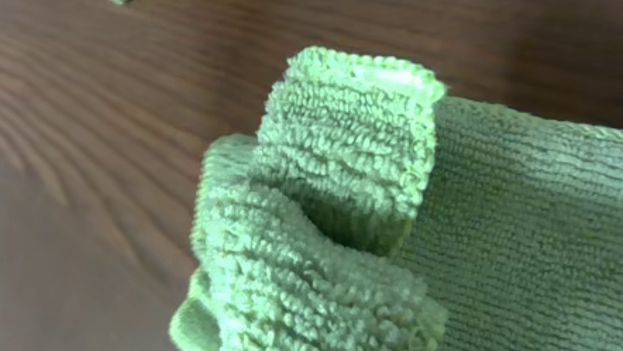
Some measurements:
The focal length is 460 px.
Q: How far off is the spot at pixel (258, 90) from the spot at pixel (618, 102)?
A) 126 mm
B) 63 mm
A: A)
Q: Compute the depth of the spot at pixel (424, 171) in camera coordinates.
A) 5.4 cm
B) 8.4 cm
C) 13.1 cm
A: B)
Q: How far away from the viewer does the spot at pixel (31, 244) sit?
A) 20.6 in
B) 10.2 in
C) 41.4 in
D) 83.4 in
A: B)
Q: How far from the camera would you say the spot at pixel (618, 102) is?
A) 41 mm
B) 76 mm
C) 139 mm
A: C)
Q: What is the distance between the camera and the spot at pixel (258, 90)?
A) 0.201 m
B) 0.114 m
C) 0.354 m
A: A)
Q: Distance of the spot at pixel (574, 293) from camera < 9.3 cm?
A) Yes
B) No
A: B)
